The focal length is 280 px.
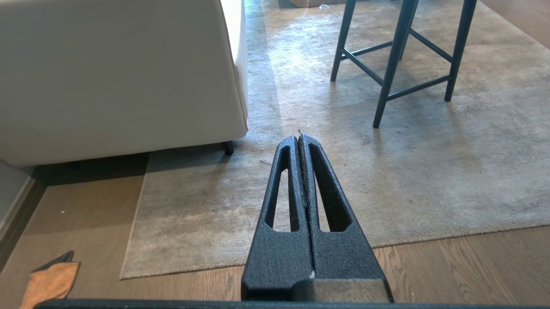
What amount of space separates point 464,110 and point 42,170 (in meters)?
1.750

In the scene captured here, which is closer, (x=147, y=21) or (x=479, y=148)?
(x=147, y=21)

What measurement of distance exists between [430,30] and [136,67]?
5.344ft

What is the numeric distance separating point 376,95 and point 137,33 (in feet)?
3.319

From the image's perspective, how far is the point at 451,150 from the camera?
104.8 centimetres

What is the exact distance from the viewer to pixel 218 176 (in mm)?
1057

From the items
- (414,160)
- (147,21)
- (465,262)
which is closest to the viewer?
(147,21)

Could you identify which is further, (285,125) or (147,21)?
(285,125)

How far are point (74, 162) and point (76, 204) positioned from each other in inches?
8.64

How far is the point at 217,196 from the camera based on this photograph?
99.9 cm

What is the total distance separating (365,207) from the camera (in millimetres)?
927

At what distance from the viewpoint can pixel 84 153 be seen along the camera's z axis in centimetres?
95.4

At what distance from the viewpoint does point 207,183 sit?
1.041 m

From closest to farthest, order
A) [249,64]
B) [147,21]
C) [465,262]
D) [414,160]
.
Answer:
[147,21], [465,262], [414,160], [249,64]

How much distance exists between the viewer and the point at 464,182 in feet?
3.140

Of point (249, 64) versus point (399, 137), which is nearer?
point (399, 137)

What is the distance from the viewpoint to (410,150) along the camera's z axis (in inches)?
41.71

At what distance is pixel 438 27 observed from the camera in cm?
162.7

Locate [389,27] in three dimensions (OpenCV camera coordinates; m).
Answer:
(0.680, -0.777, 1.653)

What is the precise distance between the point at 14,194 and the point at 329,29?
1.710 metres

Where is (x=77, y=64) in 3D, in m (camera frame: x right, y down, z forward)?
(-0.508, -0.237, 0.702)

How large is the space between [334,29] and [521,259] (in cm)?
143.2

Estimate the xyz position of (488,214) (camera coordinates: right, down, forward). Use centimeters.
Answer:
(68.1, 18.5, 88.3)
